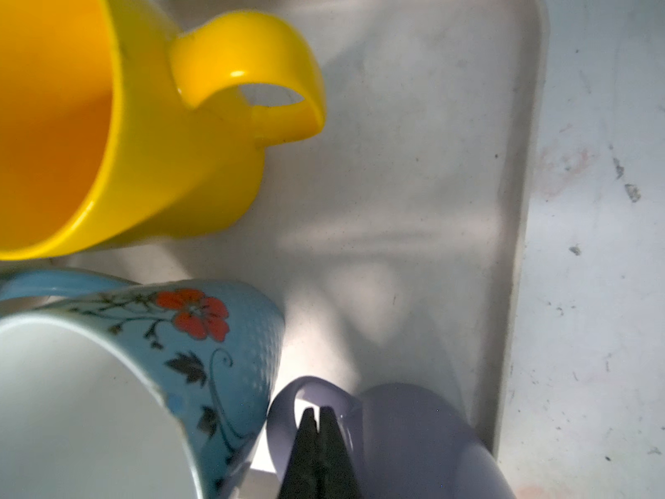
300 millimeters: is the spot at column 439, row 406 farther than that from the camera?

Nope

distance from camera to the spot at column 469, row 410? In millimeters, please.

It's roughly 158 millimeters from the lens.

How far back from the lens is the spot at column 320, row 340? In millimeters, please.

162 millimeters or so.

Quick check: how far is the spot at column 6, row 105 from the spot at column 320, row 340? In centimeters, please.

They're about 15.9 centimeters apart.

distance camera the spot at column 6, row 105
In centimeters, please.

Around 9.1 centimeters.

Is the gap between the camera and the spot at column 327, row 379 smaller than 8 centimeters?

Nope

